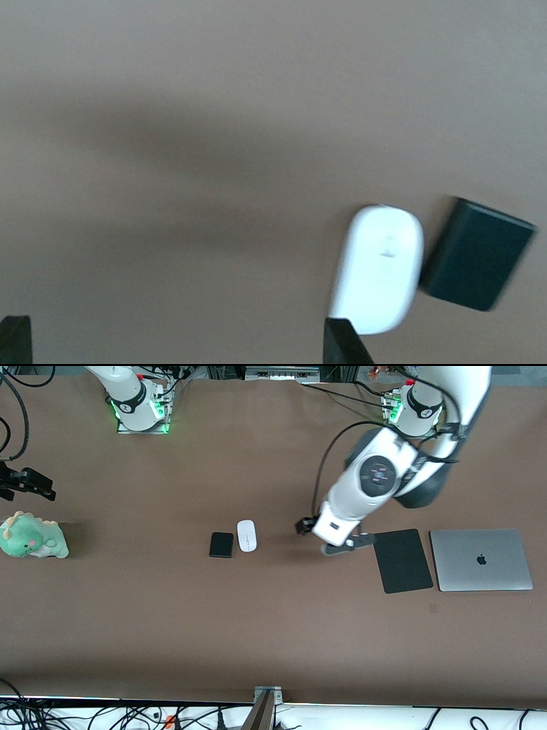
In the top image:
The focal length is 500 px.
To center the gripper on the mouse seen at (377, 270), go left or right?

Right.

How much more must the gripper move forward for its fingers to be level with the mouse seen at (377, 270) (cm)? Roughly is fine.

About 21 centimetres.

